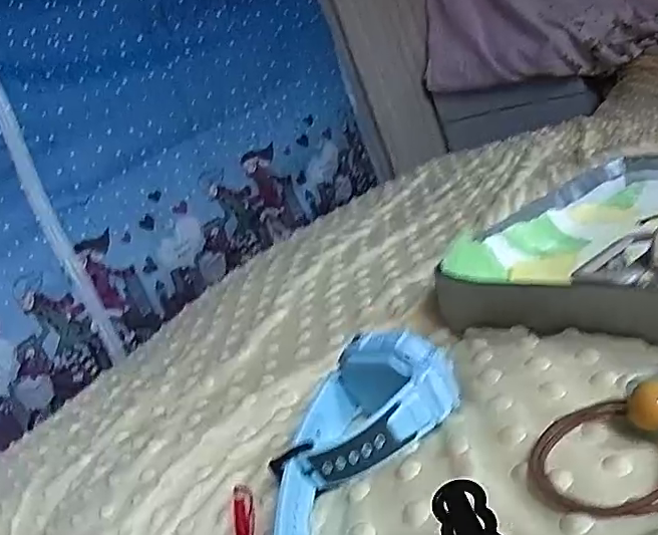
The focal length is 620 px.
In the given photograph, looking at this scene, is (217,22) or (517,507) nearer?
(517,507)

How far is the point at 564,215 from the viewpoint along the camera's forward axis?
41.2 cm

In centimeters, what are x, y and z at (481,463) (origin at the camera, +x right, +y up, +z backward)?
(5.2, -6.7, -19.9)

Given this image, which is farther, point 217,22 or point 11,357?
point 217,22

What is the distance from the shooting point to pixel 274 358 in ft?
1.259

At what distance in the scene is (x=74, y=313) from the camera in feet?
2.993

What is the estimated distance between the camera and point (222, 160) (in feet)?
3.647

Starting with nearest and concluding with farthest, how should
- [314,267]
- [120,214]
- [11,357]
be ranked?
[314,267] → [11,357] → [120,214]

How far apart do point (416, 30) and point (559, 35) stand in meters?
0.424

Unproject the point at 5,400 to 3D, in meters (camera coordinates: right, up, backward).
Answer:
(-0.494, -0.157, -0.821)

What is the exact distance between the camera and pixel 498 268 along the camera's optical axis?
363mm

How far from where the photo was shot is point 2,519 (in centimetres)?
32.5

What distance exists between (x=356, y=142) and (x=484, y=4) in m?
0.518

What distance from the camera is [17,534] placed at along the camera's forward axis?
1.018ft

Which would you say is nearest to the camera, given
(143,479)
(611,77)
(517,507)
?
(517,507)

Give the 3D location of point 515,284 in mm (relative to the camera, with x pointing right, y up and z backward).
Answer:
(85, -7, -277)

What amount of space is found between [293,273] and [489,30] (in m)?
1.170

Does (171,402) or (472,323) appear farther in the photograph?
(171,402)

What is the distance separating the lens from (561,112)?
1.367 metres

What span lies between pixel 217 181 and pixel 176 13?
0.339m

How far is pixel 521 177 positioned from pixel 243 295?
0.275 metres

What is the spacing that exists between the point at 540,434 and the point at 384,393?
0.072 metres

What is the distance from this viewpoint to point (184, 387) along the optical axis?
15.73 inches
